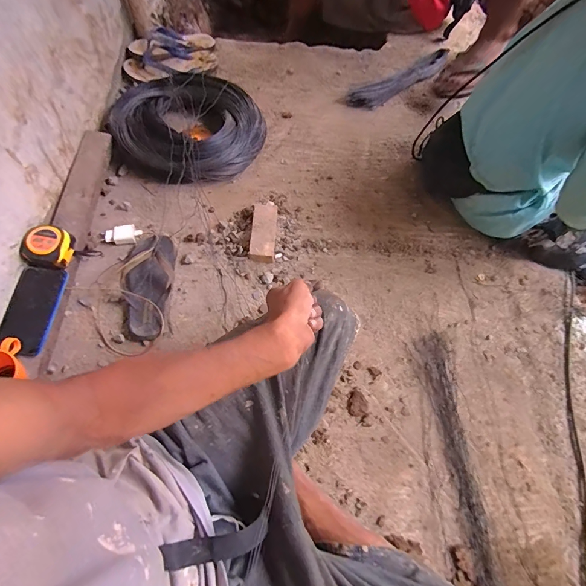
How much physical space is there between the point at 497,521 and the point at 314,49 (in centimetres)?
127.4

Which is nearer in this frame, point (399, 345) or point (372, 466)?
point (372, 466)

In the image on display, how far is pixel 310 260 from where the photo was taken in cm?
77.8

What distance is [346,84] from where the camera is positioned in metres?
1.012

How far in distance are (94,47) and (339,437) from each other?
0.991 metres

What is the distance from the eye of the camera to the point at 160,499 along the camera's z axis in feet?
1.264

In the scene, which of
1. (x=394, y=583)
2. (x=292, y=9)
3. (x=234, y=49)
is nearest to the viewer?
(x=394, y=583)

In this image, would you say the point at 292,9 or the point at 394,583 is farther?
the point at 292,9

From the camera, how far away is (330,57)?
104.3 centimetres

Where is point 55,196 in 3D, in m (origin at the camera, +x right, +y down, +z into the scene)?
(-0.481, -0.195, 0.684)

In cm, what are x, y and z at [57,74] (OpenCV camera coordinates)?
(-45.6, -42.3, 65.0)

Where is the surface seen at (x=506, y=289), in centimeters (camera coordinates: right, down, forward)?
(49.3, -0.8, 78.3)

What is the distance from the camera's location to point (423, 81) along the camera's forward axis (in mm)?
1043

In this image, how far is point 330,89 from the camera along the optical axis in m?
0.997

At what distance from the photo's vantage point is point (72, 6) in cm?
66.7

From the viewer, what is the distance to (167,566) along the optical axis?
1.119 ft

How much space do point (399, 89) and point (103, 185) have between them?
2.874 feet

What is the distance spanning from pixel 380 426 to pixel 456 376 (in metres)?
0.188

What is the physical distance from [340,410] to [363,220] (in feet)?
1.478

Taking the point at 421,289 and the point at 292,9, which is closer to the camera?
the point at 421,289

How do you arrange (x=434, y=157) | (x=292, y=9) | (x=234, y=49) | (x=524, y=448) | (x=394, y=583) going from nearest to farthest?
(x=394, y=583)
(x=524, y=448)
(x=434, y=157)
(x=234, y=49)
(x=292, y=9)

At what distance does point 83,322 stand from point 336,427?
0.523 meters

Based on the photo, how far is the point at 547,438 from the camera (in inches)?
25.95
